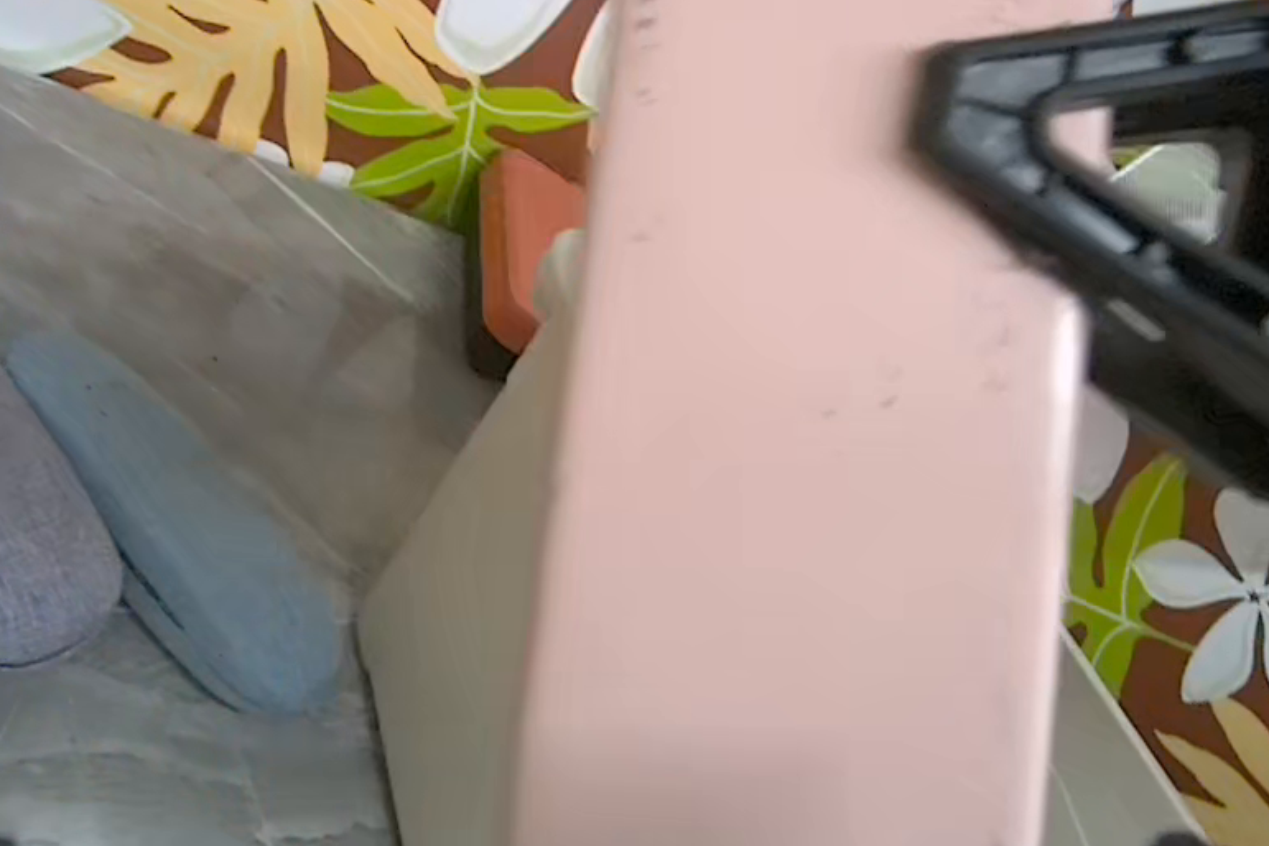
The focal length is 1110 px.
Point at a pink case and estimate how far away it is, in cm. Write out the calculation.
Location: (810, 458)
Endpoints: (564, 417), (1069, 472)
Size in pixels = sqrt((1069 - 564)^2 + (472 - 417)^2) = 508 px
Physical size ≈ 6.5 cm
Distance from the camera = focal length * physical size / size in pixels = 1110 * 6.5 / 508 = 14.2 cm
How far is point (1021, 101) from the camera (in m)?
0.140
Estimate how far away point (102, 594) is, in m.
0.350
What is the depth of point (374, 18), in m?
0.664
